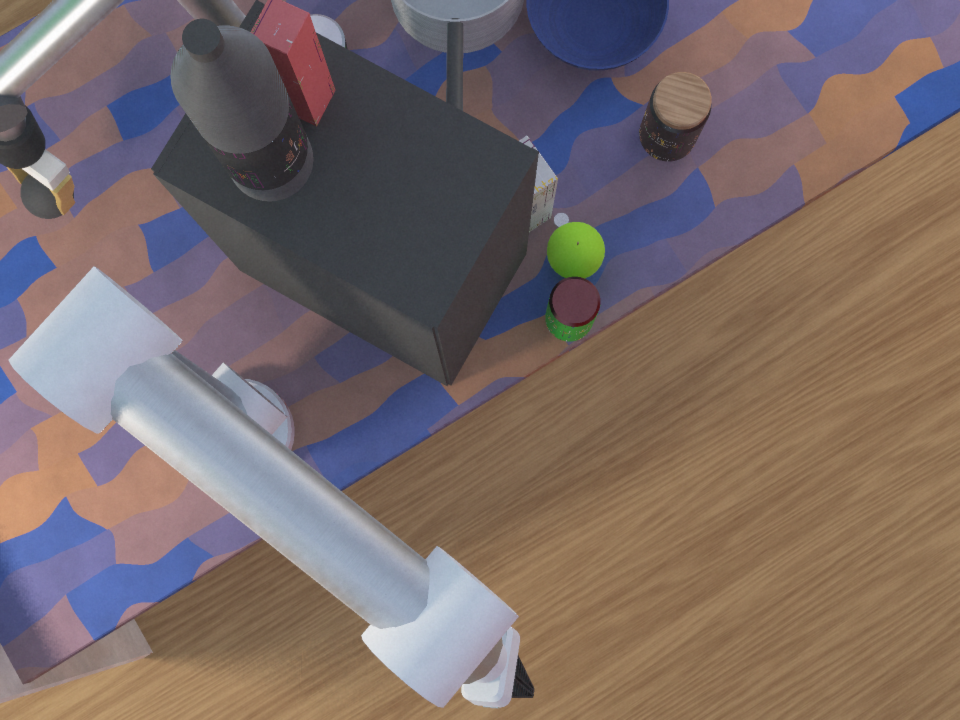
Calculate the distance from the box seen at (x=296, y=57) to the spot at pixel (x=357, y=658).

1.39 metres.

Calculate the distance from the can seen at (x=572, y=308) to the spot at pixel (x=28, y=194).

0.71 metres.

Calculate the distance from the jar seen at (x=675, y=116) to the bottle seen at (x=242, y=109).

0.73 metres.

